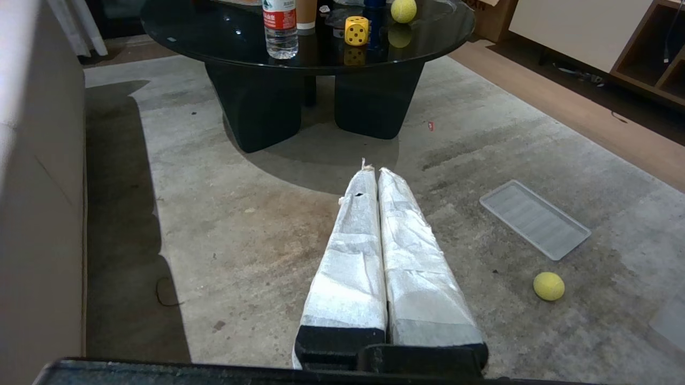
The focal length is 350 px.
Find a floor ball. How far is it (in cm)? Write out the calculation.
Pixel: (548, 285)
Edge pixels: (549, 271), (549, 301)
Size in the image = 301 - 271 = 30 px
Physical size ≈ 6.8 cm
Distance from the camera = focal length · physical size / size in the image = 350 · 6.8 / 30 = 79.3 cm
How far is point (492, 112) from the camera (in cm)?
145.1
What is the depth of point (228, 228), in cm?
94.8
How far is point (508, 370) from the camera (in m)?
0.712
